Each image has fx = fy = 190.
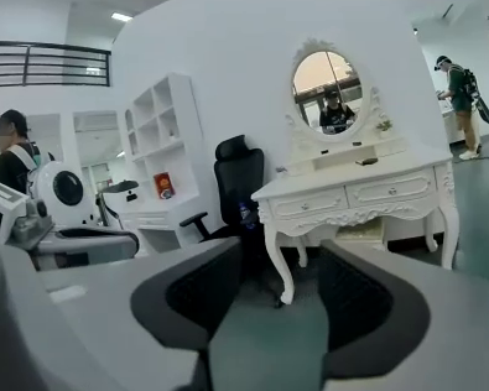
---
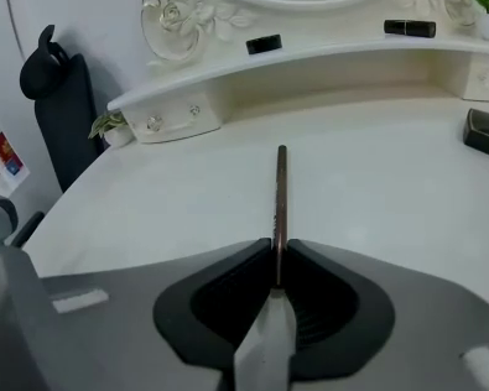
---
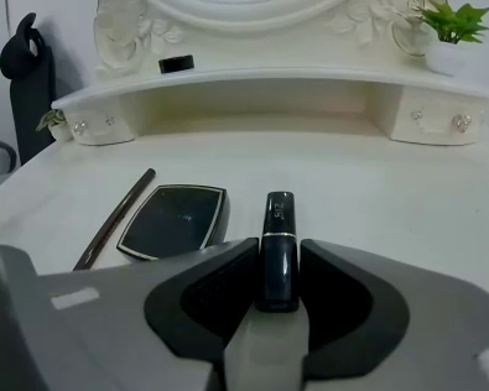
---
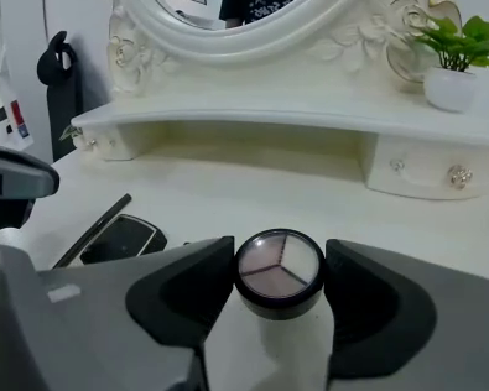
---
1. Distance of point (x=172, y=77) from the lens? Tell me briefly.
That's 0.303 m.
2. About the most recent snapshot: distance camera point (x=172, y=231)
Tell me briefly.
The depth is 0.195 m.
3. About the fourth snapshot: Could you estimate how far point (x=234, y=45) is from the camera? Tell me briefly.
Close to 0.213 m.
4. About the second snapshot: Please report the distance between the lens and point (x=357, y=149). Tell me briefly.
The camera is 0.156 m from point (x=357, y=149).
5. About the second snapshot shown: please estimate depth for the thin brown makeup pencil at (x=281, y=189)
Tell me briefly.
Approximately 0.147 m.
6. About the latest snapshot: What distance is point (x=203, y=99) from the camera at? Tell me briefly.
I'd say 0.247 m.
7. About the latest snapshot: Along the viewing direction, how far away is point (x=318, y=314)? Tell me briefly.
0.114 m, roughly.
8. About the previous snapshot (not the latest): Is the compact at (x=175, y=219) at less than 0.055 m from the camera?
Nope
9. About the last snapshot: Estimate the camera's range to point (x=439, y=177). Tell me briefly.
Maybe 0.126 m.
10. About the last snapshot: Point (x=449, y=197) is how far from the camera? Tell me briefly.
It's about 0.131 m away.
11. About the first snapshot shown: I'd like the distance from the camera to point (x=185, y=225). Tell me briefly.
1.414 m, roughly.
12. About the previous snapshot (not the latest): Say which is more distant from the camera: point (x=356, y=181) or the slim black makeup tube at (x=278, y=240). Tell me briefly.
The more distant is point (x=356, y=181).
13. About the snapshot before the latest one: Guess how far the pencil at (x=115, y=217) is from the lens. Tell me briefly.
0.158 m or so.
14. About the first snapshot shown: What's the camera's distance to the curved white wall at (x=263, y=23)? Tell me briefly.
Maybe 1.049 m.
